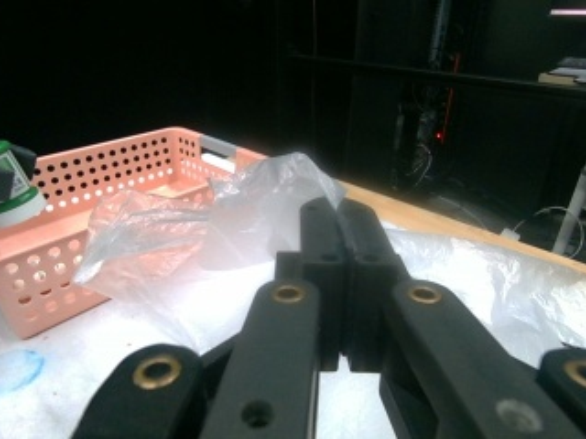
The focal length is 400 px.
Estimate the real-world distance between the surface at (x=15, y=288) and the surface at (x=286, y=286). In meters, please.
Approximately 0.316 metres.
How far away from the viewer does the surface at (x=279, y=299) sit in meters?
Approximately 0.071 metres.
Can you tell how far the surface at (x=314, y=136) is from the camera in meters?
Approximately 1.666 metres.
